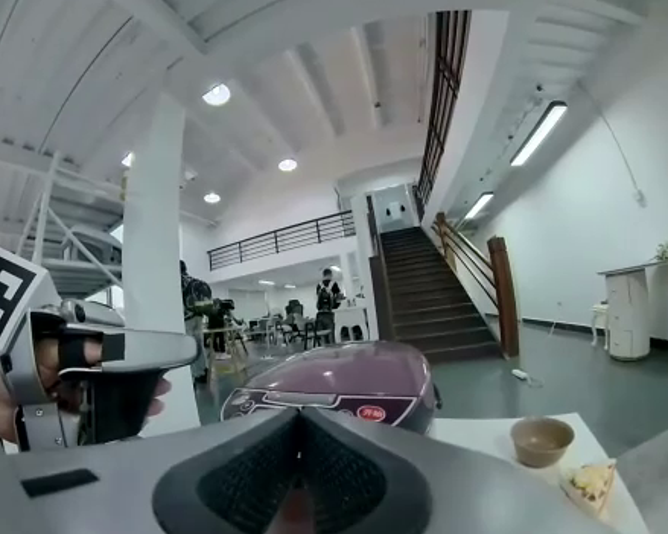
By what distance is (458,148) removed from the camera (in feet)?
8.72

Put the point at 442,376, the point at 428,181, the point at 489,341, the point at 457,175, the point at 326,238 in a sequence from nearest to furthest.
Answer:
the point at 442,376
the point at 489,341
the point at 457,175
the point at 428,181
the point at 326,238

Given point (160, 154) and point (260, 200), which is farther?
point (260, 200)

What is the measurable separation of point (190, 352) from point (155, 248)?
1199 millimetres

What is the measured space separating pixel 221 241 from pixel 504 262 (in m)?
8.42

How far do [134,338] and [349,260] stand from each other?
666.9 centimetres

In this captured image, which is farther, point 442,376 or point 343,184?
point 343,184

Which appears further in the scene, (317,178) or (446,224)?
(317,178)

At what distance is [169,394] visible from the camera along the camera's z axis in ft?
2.89

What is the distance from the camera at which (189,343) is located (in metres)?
0.16

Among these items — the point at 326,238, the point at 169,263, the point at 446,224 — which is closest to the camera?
the point at 169,263

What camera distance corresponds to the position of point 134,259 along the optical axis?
0.93 metres

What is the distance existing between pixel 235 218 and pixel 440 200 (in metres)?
6.83

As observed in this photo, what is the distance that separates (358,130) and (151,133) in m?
7.42

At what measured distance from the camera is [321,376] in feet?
0.72

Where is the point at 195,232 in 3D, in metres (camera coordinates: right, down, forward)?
(-4.905, -1.367, 7.373)

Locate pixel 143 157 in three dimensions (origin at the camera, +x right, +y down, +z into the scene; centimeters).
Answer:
(-108.4, -68.7, 103.8)

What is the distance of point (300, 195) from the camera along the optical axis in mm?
7526

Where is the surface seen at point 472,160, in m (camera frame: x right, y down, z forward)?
(1.781, -1.384, 2.691)

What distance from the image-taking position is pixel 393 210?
313.95 inches

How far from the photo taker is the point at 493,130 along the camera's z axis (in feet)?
7.24

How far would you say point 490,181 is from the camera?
12.151ft

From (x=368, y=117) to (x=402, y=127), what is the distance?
1125 millimetres
